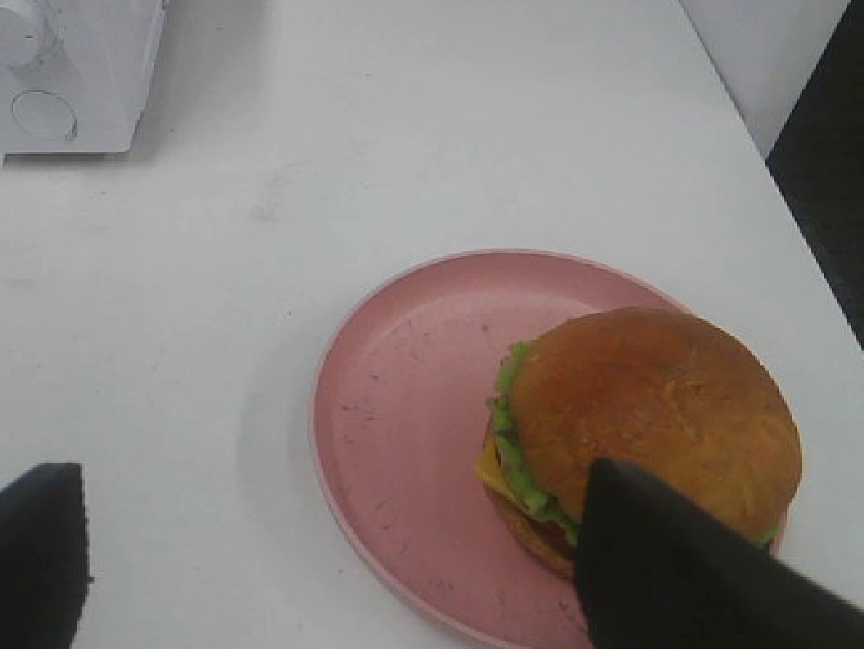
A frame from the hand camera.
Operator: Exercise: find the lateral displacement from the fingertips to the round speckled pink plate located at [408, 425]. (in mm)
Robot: Right: 42 mm
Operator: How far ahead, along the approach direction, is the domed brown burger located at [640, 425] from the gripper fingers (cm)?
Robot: 16.1 cm
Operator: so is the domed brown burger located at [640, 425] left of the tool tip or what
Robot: No
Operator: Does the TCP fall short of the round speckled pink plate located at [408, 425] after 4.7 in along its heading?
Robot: Yes
